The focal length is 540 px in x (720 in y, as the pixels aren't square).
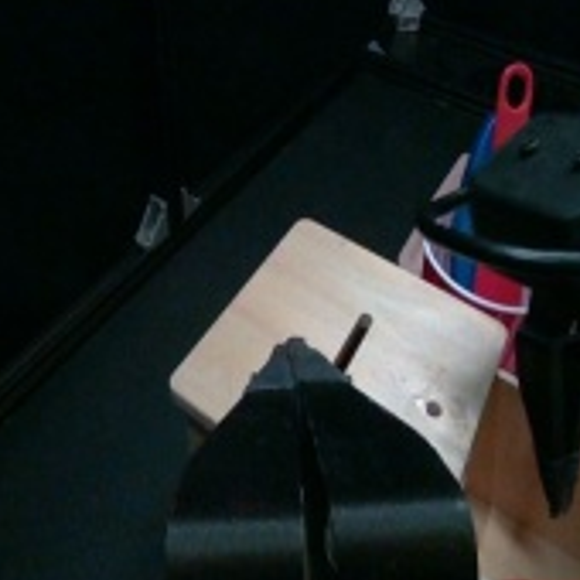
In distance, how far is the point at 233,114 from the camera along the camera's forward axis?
0.583 metres

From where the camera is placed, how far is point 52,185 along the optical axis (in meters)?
0.403

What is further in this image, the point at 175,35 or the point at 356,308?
the point at 175,35

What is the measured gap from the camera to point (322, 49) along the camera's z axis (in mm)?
719

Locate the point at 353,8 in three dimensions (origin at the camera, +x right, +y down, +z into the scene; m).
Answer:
(0.090, -0.302, 0.767)

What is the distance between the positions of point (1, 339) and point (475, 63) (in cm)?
72.0

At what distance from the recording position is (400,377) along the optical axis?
29.7 cm

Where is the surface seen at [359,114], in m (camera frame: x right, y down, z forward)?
(0.091, -0.173, 0.706)

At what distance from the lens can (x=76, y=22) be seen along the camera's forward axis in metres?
0.383

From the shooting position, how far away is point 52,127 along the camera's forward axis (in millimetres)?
389

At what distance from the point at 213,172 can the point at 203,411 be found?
0.337 m

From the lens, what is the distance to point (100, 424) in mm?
401

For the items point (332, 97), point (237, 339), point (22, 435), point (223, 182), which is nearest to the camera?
point (237, 339)

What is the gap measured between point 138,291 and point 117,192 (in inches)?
2.78

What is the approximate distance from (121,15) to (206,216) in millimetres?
180

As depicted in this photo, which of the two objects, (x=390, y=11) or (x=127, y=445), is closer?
(x=127, y=445)

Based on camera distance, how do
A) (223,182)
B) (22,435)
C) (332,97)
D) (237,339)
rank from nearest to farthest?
(237,339)
(22,435)
(223,182)
(332,97)

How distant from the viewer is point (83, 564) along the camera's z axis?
0.339m

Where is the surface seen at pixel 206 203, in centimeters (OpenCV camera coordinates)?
(-8.7, -6.8, 55.1)

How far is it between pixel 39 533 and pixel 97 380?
0.103 meters

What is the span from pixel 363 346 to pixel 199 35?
12.11 inches

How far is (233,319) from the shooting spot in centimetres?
31.1

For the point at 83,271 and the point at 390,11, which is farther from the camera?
the point at 390,11
